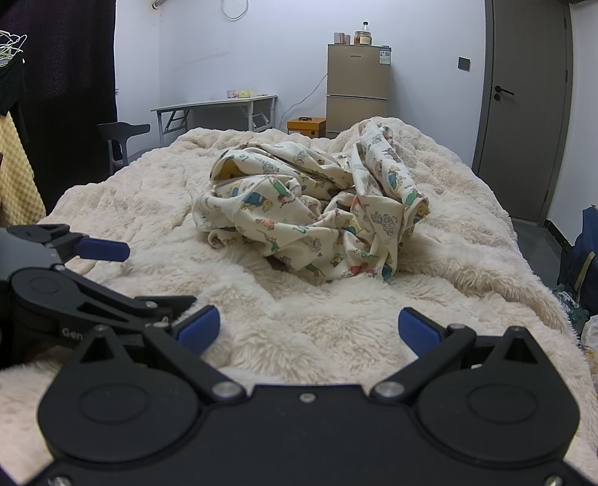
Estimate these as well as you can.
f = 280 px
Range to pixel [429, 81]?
1603 mm
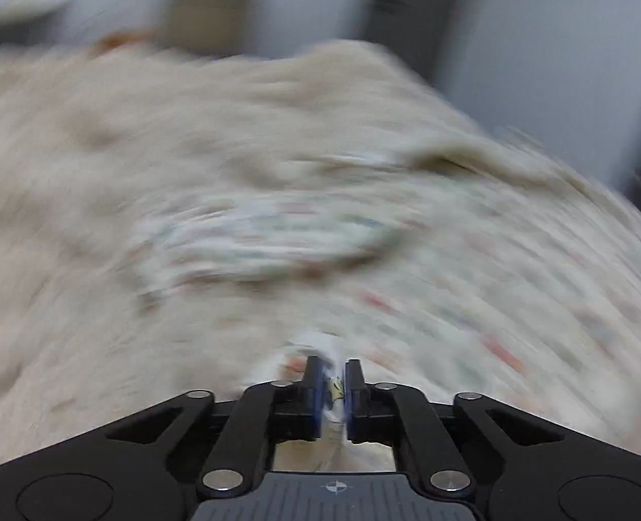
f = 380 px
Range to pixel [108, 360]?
245 mm
